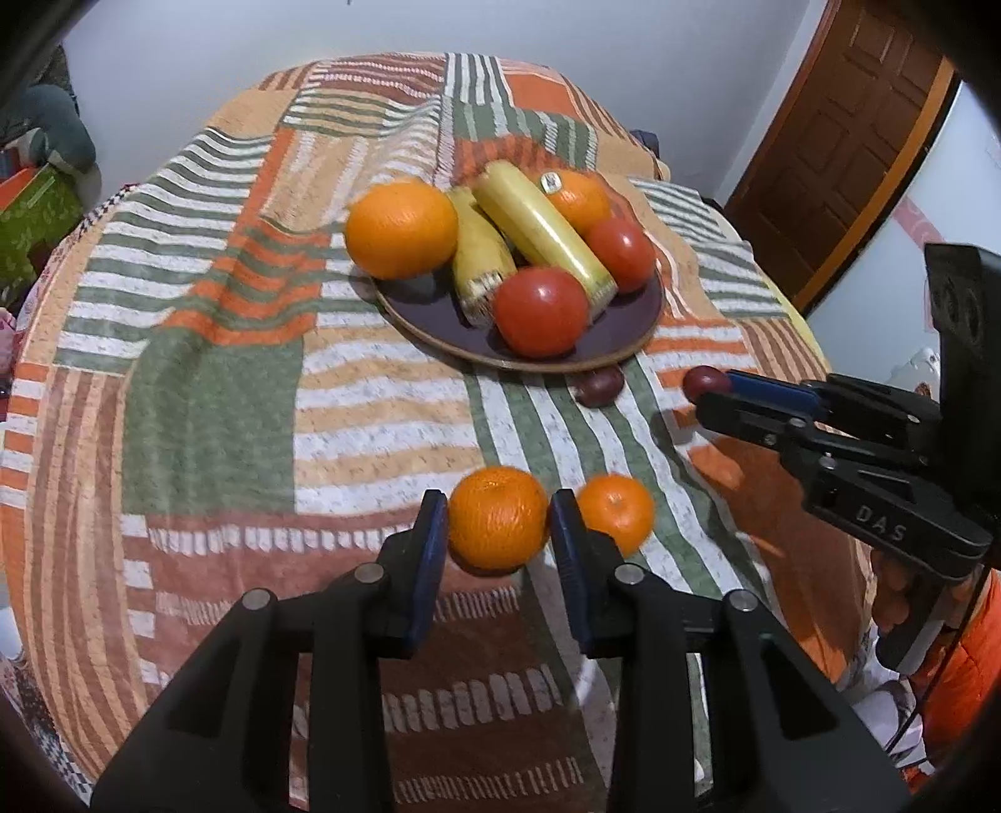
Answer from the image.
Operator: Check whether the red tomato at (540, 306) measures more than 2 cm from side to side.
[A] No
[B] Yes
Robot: B
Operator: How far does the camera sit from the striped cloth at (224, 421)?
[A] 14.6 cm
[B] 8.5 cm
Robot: A
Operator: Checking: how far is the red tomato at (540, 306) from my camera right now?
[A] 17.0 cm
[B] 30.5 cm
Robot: A
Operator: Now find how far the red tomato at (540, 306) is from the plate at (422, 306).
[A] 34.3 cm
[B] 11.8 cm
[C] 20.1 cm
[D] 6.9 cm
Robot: D
